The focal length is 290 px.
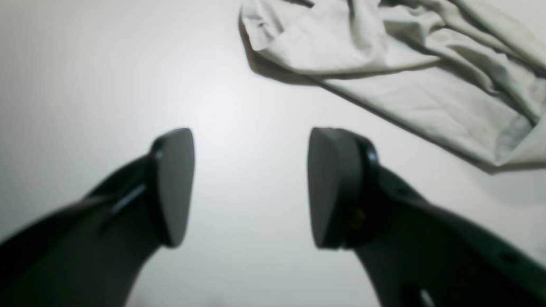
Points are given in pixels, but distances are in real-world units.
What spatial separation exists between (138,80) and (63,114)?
2.77 inches

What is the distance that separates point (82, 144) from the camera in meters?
0.232

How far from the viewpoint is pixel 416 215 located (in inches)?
2.73

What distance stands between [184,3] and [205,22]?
0.107 feet

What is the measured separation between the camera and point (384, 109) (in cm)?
31.6

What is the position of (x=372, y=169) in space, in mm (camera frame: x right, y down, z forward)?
(28, 5, 84)

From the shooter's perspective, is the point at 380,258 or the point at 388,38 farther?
the point at 388,38

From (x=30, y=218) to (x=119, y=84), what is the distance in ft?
0.437

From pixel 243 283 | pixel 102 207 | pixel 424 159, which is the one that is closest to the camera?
pixel 102 207

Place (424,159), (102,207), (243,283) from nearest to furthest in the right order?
(102,207)
(243,283)
(424,159)

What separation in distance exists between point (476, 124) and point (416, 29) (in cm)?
13.0

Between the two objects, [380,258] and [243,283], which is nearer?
[380,258]

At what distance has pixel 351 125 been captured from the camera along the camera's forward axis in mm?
303

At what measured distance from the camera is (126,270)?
0.074 m

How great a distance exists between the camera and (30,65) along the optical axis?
24.5cm

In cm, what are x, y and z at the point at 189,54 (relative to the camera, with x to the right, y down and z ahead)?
(-8.5, -9.9, 28.7)

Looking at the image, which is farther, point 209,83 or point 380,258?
point 209,83

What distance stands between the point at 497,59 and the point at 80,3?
47.1 cm

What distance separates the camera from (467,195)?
30.6 centimetres

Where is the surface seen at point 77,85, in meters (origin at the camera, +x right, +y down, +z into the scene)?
(-0.177, -0.062, 0.249)

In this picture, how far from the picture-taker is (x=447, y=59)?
359mm

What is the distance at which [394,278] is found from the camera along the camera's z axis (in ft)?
0.250

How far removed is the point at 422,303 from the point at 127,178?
0.271 ft
